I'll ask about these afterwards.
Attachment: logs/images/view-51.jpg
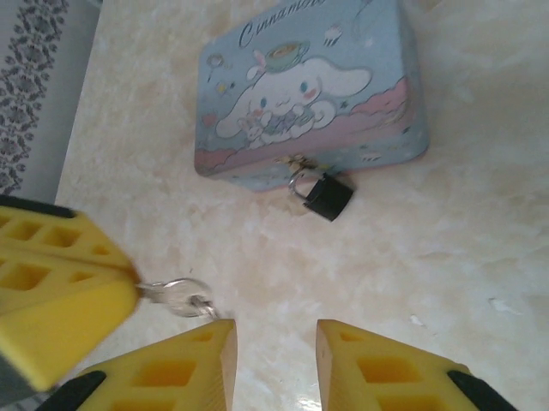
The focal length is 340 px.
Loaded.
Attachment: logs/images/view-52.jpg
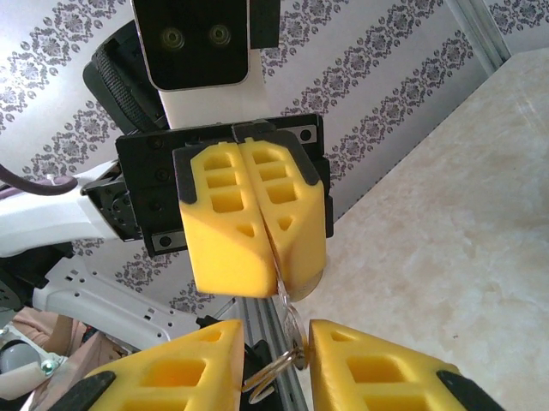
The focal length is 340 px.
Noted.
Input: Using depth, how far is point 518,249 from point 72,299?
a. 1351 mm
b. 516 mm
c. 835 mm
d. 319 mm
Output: b.
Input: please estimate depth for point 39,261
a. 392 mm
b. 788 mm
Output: a.
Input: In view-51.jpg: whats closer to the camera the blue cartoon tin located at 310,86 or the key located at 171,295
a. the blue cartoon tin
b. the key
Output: b.
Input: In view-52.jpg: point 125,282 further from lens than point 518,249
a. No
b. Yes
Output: b.
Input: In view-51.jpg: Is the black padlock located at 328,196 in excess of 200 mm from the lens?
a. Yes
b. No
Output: a.
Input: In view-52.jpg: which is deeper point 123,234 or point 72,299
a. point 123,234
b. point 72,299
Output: b.
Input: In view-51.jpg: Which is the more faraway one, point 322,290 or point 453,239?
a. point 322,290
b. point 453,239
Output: a.
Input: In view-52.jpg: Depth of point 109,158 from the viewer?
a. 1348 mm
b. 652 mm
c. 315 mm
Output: b.
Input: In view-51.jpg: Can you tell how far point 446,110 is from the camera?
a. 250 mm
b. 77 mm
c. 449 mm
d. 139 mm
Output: a.
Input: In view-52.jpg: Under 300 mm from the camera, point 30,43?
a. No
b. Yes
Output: a.
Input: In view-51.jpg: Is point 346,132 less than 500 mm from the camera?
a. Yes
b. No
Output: a.
